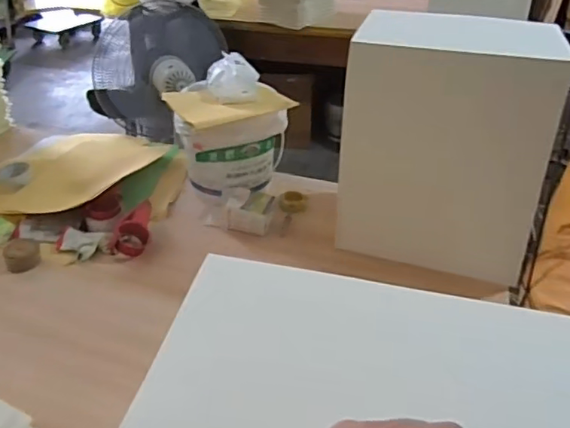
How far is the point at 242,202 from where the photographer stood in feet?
4.249

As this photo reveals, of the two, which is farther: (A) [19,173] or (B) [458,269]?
(A) [19,173]

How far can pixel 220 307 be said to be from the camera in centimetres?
51.1

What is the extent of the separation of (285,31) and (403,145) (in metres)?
1.902

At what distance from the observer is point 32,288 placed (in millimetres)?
1152

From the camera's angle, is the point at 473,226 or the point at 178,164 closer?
the point at 473,226

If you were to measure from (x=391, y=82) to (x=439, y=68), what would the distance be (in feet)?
0.286

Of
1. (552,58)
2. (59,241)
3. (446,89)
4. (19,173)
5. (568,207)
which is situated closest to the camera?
(552,58)

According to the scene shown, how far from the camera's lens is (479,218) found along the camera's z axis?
1.117 meters

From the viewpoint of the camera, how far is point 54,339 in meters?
1.053

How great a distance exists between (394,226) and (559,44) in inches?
18.09

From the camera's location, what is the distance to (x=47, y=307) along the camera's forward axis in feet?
3.648

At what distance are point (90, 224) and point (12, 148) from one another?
0.635m

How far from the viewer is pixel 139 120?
8.939 feet

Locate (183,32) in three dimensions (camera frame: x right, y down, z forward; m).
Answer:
(-0.469, -0.839, 2.469)

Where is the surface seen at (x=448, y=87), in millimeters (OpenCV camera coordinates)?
(296, -236, 1019)

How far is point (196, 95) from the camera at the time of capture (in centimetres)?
132.5

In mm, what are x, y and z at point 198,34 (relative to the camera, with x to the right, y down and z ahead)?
(-398, -829, 2463)

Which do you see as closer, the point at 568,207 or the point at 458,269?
the point at 458,269

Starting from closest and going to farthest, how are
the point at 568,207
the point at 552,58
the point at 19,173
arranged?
the point at 552,58 → the point at 19,173 → the point at 568,207

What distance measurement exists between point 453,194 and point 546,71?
0.289 meters

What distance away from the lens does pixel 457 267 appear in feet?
3.902

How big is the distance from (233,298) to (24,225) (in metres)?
0.961
